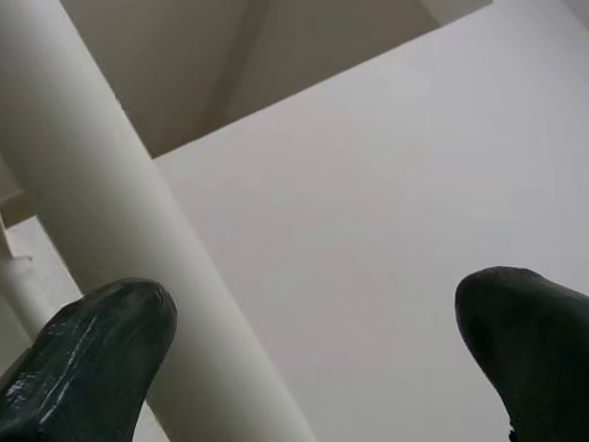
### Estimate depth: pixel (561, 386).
Approx. 7.0cm.

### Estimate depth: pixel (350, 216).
Approx. 79.2cm.

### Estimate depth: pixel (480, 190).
Approx. 83.7cm.

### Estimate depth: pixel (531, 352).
Approx. 7.7cm.

